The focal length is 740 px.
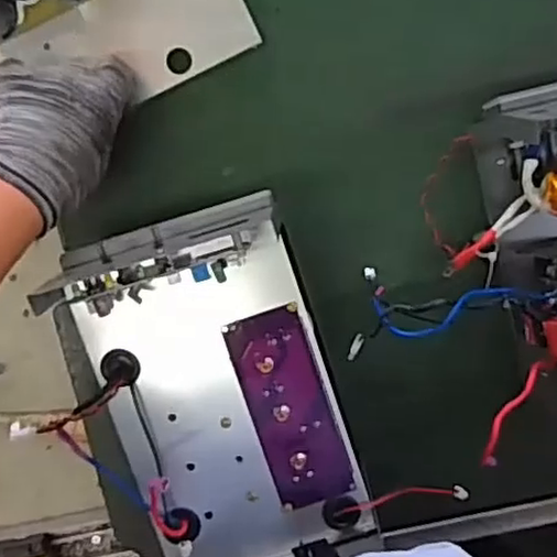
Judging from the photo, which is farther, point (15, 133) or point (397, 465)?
point (397, 465)

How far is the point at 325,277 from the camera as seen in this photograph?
2.025ft

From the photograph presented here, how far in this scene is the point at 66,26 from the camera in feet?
1.980

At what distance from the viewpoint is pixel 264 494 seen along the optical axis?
0.502 meters

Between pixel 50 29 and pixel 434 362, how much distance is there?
406 millimetres

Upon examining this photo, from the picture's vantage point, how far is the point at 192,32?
1.935 feet

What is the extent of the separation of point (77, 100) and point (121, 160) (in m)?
0.102

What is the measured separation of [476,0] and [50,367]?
20.60 inches

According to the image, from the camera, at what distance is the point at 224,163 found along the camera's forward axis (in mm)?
606

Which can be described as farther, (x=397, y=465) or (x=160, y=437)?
(x=397, y=465)

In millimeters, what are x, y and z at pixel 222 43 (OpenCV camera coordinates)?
(-42, -180, 586)

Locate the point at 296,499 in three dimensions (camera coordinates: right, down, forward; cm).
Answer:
(1.3, 15.4, 50.3)

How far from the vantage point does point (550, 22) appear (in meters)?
0.611

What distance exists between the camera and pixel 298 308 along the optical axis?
0.492m

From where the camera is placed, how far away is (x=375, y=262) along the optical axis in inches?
24.65

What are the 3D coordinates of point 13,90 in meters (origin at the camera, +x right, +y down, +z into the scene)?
(-0.173, -0.122, 0.505)

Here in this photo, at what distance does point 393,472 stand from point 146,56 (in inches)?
15.32

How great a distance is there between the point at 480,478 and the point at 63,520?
1.352ft

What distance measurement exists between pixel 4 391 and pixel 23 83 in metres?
0.346

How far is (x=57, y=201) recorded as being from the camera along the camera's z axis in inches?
19.49

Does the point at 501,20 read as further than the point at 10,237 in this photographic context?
Yes
